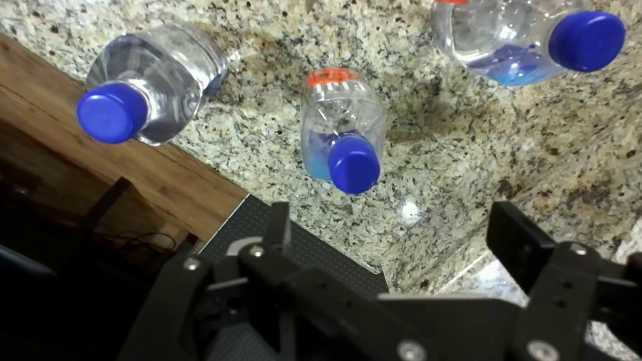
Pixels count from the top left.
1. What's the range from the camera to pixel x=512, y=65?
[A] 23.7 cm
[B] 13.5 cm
[A] 23.7 cm
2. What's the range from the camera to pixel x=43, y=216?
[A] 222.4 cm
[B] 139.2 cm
[B] 139.2 cm
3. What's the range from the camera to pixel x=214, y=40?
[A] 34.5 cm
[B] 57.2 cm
[A] 34.5 cm
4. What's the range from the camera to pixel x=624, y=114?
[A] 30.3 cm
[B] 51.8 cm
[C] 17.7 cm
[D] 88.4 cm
[A] 30.3 cm
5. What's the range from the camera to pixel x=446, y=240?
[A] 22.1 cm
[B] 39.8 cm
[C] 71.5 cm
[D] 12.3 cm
[B] 39.8 cm
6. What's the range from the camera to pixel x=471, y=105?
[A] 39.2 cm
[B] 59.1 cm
[A] 39.2 cm
